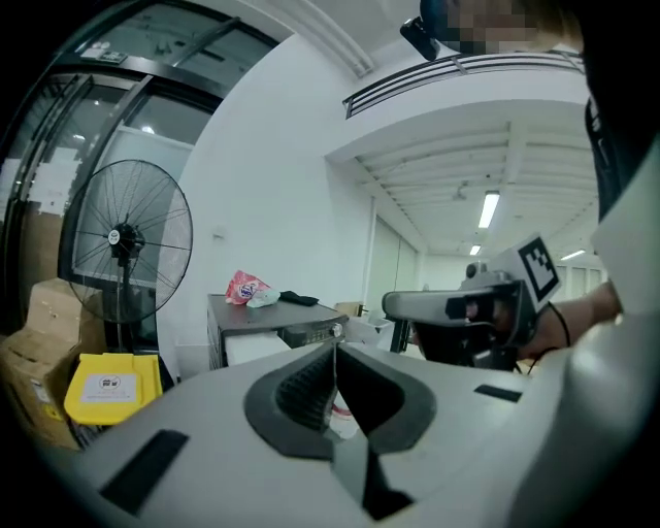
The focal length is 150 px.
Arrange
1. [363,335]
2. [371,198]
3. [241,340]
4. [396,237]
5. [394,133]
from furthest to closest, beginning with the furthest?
[396,237] → [371,198] → [363,335] → [394,133] → [241,340]

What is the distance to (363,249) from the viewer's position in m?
2.308

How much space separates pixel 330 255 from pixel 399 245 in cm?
262.0

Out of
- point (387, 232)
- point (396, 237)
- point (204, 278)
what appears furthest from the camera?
point (396, 237)

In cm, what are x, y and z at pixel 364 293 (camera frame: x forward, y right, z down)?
(232.7, 50.1, 43.6)

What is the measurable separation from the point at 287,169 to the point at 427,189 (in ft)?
6.901

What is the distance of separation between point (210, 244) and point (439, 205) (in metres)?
3.283

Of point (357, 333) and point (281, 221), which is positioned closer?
point (281, 221)

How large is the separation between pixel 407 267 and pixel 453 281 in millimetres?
1540

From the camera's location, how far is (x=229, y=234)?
3.307ft

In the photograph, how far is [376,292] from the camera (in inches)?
117.69

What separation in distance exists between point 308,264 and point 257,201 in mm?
764

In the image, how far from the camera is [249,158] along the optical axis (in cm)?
102.7

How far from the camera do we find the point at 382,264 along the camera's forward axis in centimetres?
309.3

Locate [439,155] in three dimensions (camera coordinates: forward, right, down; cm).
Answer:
(139.4, 127.9, -130.4)

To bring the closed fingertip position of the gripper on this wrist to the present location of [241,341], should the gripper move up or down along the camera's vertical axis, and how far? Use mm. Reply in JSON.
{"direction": "down", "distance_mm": 181}

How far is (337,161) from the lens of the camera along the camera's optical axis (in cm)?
168.3

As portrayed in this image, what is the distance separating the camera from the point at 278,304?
31.31 inches

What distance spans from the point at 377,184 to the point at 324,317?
2.363m

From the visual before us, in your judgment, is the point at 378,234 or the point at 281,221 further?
the point at 378,234

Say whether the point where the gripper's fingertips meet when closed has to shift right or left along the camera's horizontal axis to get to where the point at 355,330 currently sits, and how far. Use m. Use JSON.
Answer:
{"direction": "right", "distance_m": 0.292}

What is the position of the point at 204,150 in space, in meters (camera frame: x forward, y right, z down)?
(0.776, -0.914, -0.829)

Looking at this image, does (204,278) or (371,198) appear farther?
(371,198)

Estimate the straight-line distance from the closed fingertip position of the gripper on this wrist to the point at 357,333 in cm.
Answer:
196.0

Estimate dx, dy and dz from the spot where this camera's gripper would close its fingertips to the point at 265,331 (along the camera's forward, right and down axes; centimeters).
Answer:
(35.6, -22.6, 16.6)

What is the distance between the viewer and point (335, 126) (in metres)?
1.518

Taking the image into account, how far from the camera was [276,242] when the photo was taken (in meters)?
1.294
